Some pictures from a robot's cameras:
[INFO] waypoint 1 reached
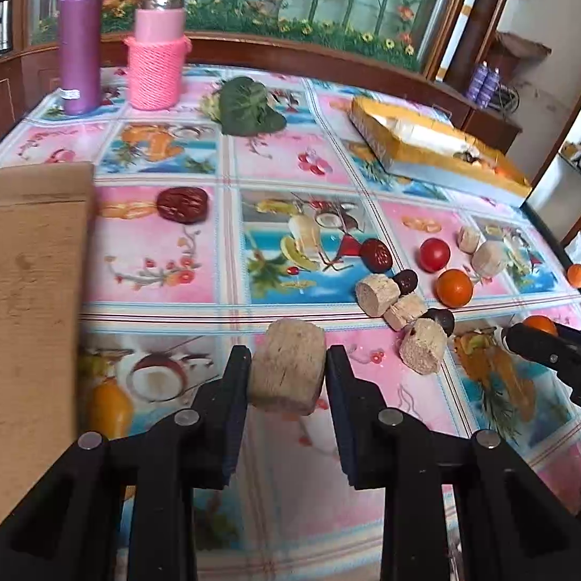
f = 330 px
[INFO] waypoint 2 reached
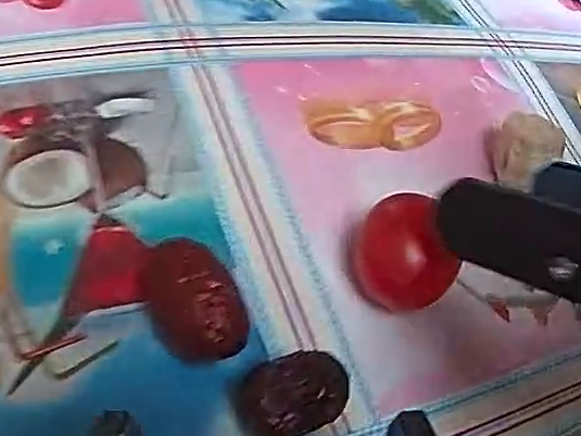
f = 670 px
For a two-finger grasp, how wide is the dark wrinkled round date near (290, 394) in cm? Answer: about 1.9 centimetres
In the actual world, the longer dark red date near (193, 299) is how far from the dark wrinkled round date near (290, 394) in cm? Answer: about 3.1 centimetres
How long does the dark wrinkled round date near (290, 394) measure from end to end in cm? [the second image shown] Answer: about 2.8 centimetres
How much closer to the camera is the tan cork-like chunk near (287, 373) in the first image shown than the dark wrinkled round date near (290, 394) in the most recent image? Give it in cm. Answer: 3.9 centimetres
